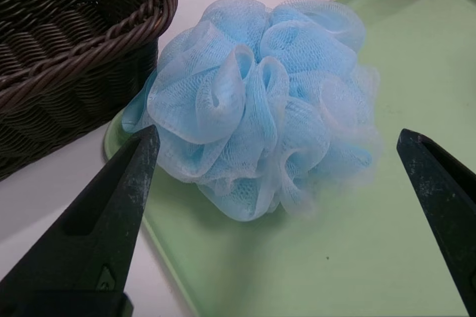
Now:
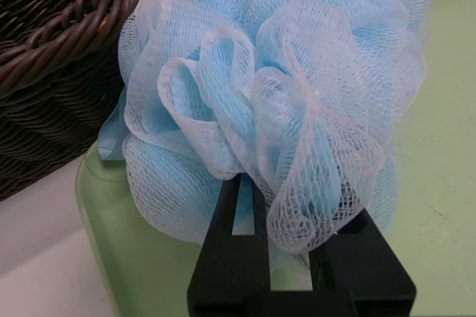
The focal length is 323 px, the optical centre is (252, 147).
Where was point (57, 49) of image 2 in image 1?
[128, 40]
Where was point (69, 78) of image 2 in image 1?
[125, 60]
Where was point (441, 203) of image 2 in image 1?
hidden
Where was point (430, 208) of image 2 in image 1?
hidden
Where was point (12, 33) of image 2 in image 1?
[26, 26]
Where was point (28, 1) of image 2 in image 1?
[43, 0]
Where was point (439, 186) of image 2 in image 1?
hidden
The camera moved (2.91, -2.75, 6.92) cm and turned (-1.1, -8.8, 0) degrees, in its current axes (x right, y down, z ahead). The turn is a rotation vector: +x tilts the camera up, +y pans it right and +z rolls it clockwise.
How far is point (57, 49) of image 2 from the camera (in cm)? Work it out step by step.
Same point in image 1: (128, 40)
Lens distortion: small
Corrected for the turn = (128, 40) rotated by (1.1, 8.8, 0) degrees = (182, 38)
Parallax in x = 182 - 57 = 125 px
Pixels from centre = 182 - 252 = -70 px
Depth = (focal length * move right - pixels from centre * move ahead) / parallax = (323 * 2.91 - (-70) * 6.92) / 125 = (939.93 - (-484.4)) / 125 = 1424.33 / 125 = 11.4 cm
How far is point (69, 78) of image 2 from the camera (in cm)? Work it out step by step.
Same point in image 1: (125, 60)
Lens distortion: small
Corrected for the turn = (125, 60) rotated by (1.1, 8.8, 0) degrees = (179, 58)
Parallax in x = 179 - 69 = 110 px
Pixels from centre = 179 - 252 = -73 px
Depth = (focal length * move right - pixels from centre * move ahead) / parallax = (323 * 2.91 - (-73) * 6.92) / 110 = (939.93 - (-505.16)) / 110 = 1445.09 / 110 = 13.1 cm
